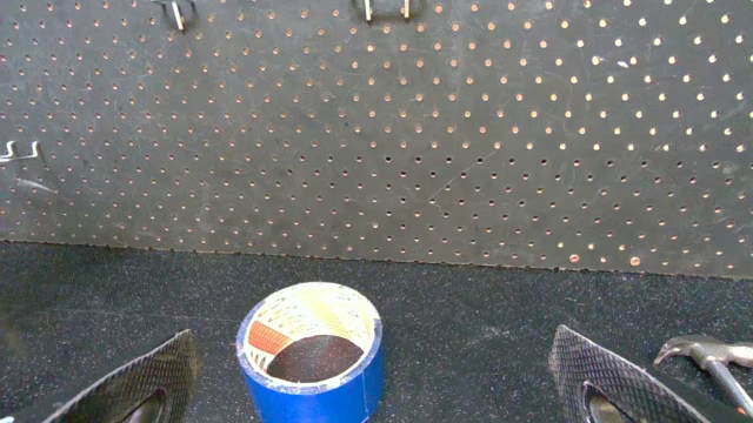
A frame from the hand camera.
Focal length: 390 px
To widen the gap between the blue tape roll near (x=338, y=400) and the hammer near (x=712, y=353) by nudging only the hammer near (x=712, y=353), which side of the hammer near (x=712, y=353) do you touch, left or right, in the camera's view?
1: right
2: left
Answer: 2
An instruction says 'move ___ from the hammer near (x=712, y=353) to reach the blue tape roll near (x=338, y=400)' in the camera's view. Which word would make it wrong, left or right?
1: left
2: right
Answer: 2
